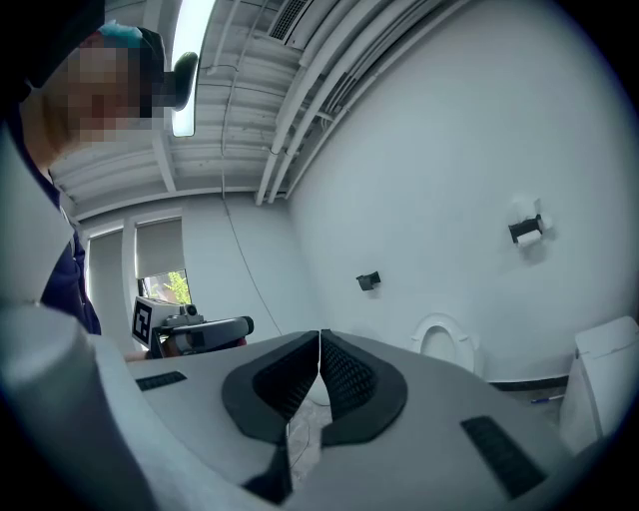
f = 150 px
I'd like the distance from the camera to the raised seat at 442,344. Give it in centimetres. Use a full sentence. From the lens, the raised seat at 442,344 is about 56 centimeters away.
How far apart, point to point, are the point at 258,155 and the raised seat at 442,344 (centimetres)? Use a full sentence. The distance separating the point at 258,155 and the raised seat at 442,344 is roughly 238 centimeters.
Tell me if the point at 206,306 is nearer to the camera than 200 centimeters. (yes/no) yes
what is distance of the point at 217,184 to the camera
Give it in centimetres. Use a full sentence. The point at 217,184 has a depth from the camera of 158 centimeters.
